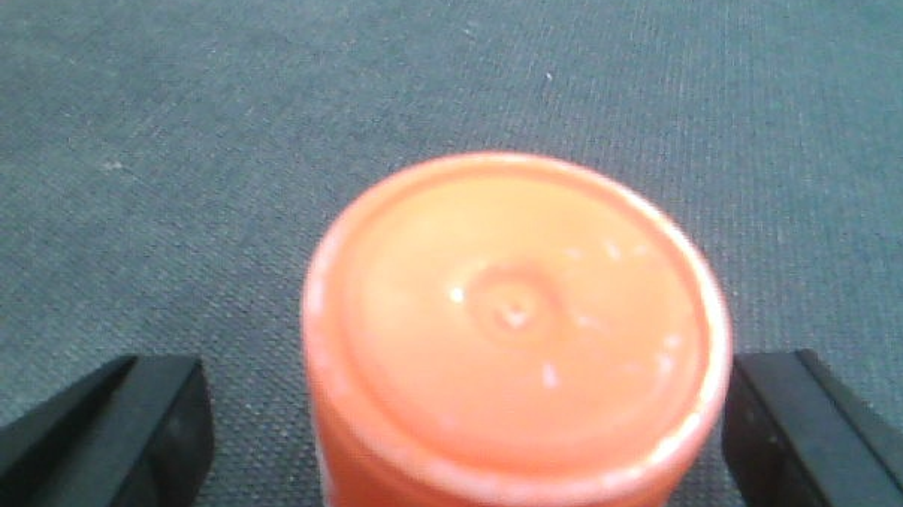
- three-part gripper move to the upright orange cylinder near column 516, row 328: Right 0.4 cm / up 3.0 cm / back 3.4 cm.
